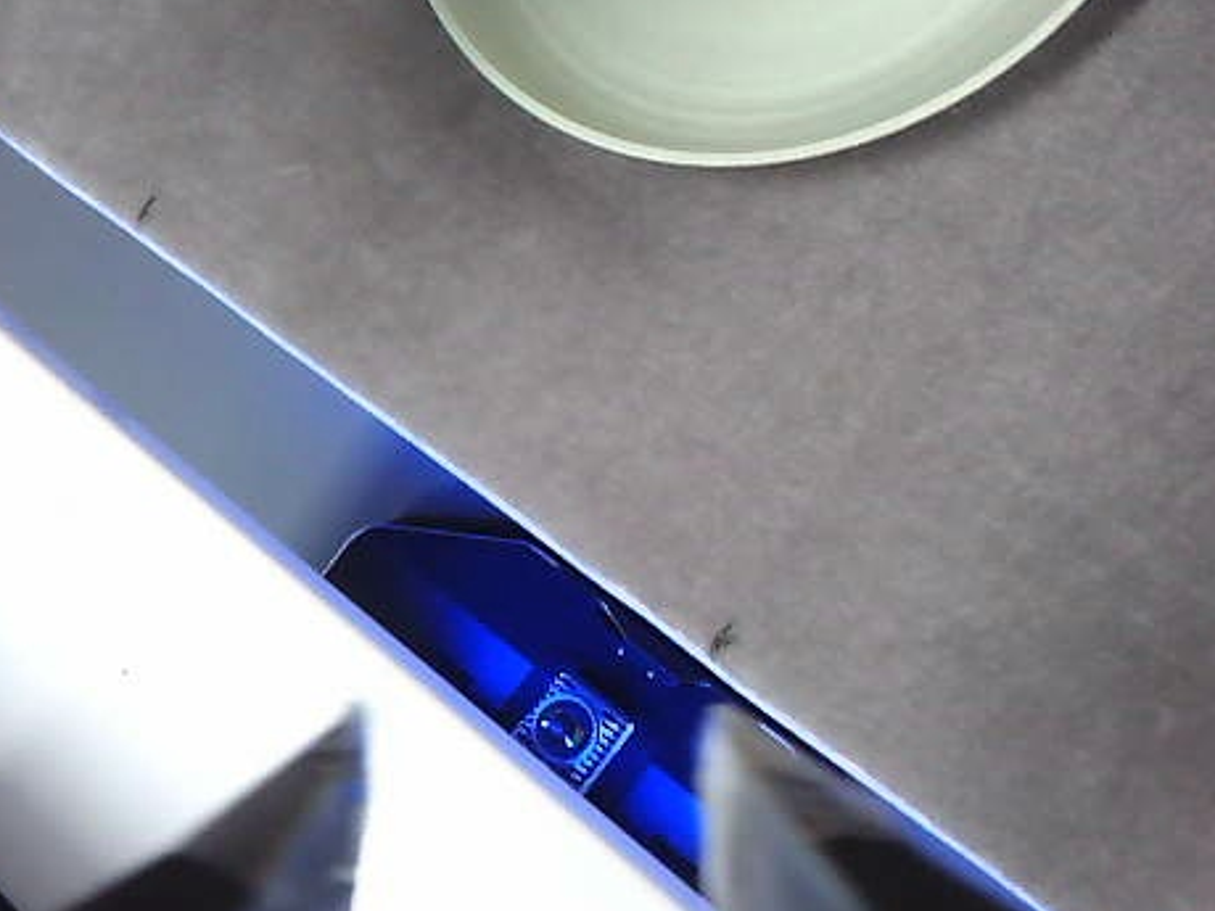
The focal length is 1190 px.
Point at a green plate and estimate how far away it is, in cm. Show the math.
Location: (659, 48)
Edge pixels: (445, 25), (1057, 25)
Span in the image = 1057 − 445 = 612 px
Actual span ≈ 15.2 cm
Distance = focal length × actual span / span in the image = 1190 × 15.2 / 612 = 29.6 cm
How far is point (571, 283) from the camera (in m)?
0.326
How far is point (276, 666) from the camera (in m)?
0.375
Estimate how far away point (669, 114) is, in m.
0.316
